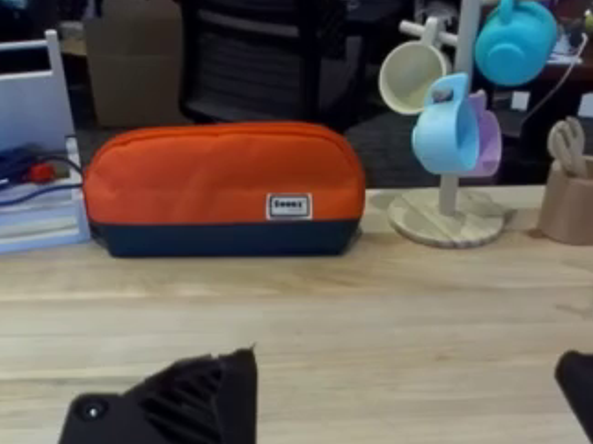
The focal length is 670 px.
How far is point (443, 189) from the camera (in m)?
0.589
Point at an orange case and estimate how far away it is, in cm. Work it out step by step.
Position in the image: (186, 184)
Endpoints: (83, 188), (364, 188)
Apparent size = 364 − 83 = 281 px
True size ≈ 23.1 cm
Depth = focal length × true size ÷ apparent size = 670 × 23.1 ÷ 281 = 55.1 cm
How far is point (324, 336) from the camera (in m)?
0.477
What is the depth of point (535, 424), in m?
0.404
